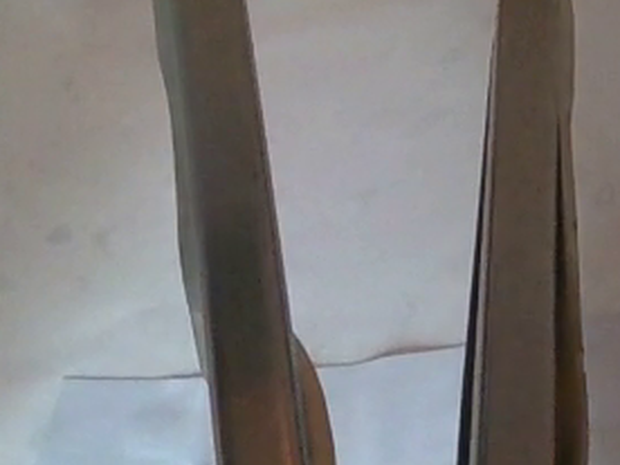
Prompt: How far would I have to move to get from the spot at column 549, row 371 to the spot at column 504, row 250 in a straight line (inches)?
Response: 0.5

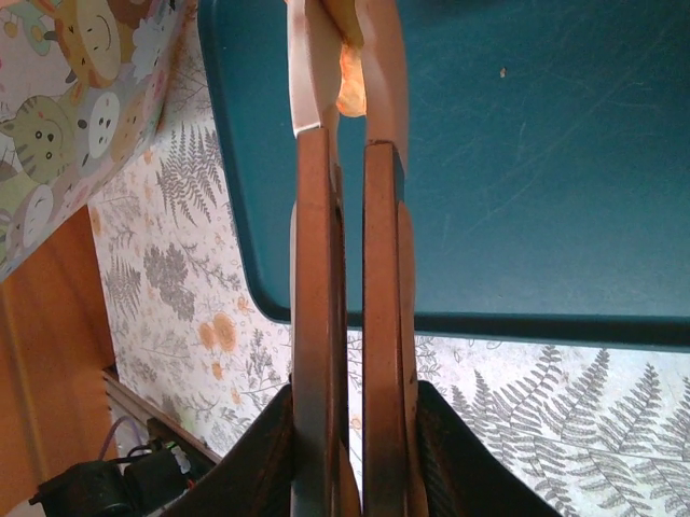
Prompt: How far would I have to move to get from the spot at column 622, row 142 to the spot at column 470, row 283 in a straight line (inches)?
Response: 3.6

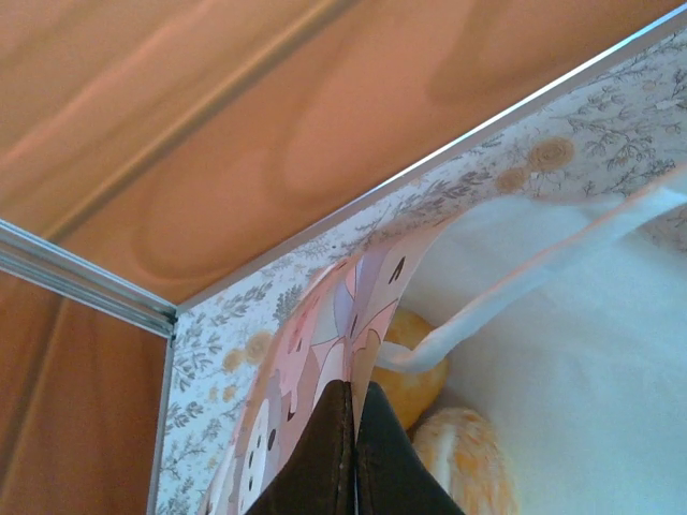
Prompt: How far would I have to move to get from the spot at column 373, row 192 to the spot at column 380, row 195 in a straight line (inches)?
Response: 0.9

